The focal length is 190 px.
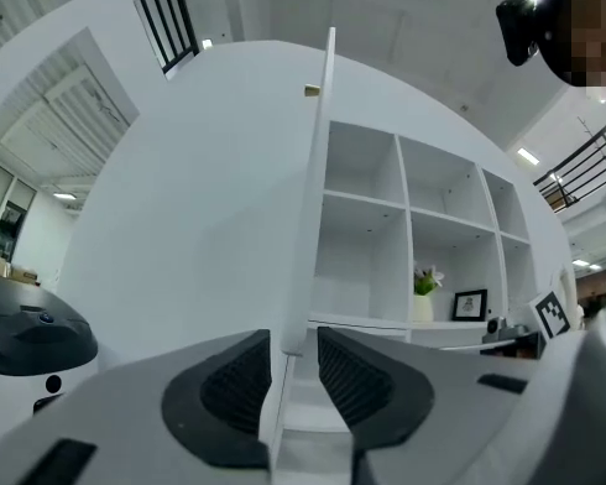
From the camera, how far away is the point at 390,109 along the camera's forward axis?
1020mm

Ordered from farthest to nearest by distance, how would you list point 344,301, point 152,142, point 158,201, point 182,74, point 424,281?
1. point 182,74
2. point 152,142
3. point 158,201
4. point 344,301
5. point 424,281

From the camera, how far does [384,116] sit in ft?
3.23

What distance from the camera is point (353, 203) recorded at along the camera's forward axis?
20.20 inches

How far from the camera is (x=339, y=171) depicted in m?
0.79

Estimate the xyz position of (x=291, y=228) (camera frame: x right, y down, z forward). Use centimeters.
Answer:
(-4.5, -5.5, 71.8)

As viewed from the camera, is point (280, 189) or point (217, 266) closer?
point (217, 266)

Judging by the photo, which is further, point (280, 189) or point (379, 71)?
point (379, 71)

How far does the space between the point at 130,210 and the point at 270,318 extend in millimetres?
841

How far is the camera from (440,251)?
70.5 cm

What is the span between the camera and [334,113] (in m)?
0.95

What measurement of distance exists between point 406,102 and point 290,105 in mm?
887

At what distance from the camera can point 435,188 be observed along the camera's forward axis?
79.6 centimetres

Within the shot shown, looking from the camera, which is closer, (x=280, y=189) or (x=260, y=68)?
(x=280, y=189)

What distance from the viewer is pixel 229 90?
97.4cm

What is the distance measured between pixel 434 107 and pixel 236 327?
195.4cm

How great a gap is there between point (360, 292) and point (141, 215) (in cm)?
100.4

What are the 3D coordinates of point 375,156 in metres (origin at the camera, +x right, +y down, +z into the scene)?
(0.301, -0.351, 0.700)

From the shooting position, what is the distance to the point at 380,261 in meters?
0.62

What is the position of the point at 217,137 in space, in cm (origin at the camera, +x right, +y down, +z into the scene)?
(-44.8, -54.9, 83.8)

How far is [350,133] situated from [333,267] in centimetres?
50.2

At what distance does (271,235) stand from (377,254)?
15.68 inches

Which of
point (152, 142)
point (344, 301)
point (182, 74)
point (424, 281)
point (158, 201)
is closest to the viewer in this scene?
point (424, 281)
